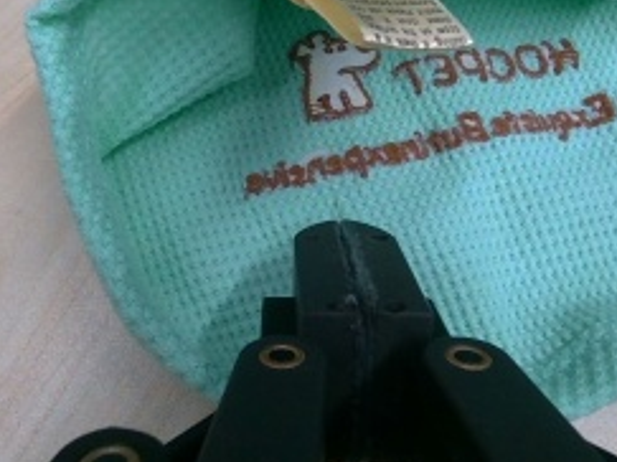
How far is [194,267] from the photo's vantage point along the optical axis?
0.312 feet

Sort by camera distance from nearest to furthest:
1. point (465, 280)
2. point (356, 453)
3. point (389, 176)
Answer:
1. point (356, 453)
2. point (465, 280)
3. point (389, 176)

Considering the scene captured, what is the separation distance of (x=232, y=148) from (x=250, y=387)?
0.211 ft

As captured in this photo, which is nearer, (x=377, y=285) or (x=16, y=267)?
(x=377, y=285)

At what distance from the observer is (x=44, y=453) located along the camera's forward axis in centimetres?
10.2

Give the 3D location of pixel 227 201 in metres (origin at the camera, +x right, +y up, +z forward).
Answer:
(-0.017, 0.006, 0.115)

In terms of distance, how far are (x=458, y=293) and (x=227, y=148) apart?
0.178ft

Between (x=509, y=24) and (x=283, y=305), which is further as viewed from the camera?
(x=509, y=24)

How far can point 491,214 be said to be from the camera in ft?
0.394

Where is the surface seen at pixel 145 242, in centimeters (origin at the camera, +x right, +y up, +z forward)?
(-3.1, -0.2, 10.4)

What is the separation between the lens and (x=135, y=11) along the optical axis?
92mm

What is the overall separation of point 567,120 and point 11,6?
0.138 meters

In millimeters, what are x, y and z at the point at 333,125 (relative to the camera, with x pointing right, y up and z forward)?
(6, 24, 126)

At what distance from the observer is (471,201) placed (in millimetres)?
120

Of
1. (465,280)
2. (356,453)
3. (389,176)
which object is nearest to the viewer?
(356,453)

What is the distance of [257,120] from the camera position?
0.122 meters

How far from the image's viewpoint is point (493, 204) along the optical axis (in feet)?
0.396

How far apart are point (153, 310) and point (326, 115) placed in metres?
0.060

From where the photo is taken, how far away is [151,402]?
0.105 metres

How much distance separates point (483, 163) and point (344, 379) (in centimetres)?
6.8

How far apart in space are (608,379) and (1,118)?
0.445 ft

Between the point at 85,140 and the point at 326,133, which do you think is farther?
the point at 326,133

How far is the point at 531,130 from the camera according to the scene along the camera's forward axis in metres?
0.128
